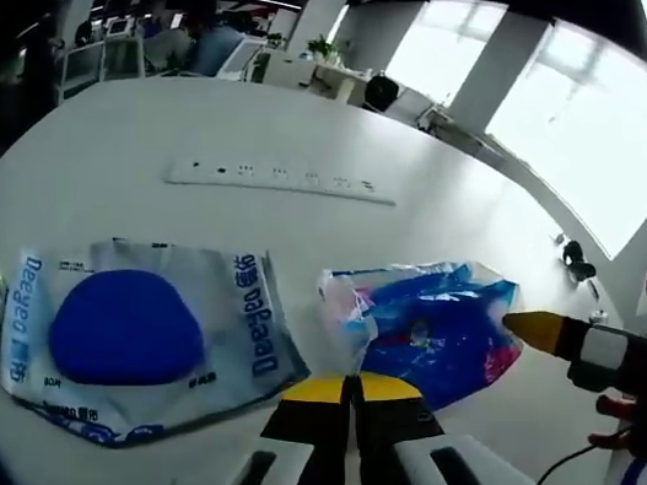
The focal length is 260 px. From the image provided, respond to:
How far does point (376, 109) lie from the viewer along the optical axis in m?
2.059

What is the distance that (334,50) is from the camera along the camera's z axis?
2.718 metres

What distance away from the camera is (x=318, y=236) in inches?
9.83

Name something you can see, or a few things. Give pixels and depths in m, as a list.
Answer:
- worktop (295, 226): 0.248 m
- crinkly blue packet (430, 337): 0.131 m
- blue-blob pouch (130, 330): 0.113 m
- tabletop (442, 220): 0.381 m
- power strip (280, 181): 0.299 m

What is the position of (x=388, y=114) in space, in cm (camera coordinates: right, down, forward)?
(55.4, -114.9, 207.4)

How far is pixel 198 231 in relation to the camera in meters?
0.204

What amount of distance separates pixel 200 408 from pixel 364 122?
72.5 cm

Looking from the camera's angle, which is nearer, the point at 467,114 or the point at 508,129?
the point at 508,129

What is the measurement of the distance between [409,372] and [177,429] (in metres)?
0.132

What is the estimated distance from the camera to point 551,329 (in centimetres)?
10.7

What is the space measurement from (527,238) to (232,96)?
2.694ft

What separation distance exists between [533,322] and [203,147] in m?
0.388

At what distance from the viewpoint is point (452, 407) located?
15.5cm

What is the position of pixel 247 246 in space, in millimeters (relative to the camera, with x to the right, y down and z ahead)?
(-63, 2, 211)

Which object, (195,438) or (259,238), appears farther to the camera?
(259,238)

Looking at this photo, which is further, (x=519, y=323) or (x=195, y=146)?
(x=195, y=146)

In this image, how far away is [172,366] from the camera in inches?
4.44

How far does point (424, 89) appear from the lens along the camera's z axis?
9.598ft
